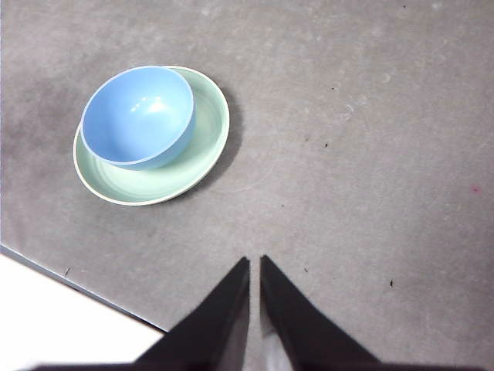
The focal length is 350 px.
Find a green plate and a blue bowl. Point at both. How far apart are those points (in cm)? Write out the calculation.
Green plate: at (119, 185), depth: about 43.1 cm
Blue bowl: at (140, 117), depth: about 45.1 cm
Gap across the image: about 9.0 cm
Depth gap = 45.1 - 43.1 = 2.0 cm
Straight-line distance = sqrt(gap across the image^2 + depth gap^2) = sqrt(9.0^2 + 2.0^2) = 9.2 cm
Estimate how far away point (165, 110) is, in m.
0.445
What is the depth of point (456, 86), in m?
0.417
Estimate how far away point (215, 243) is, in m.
0.382
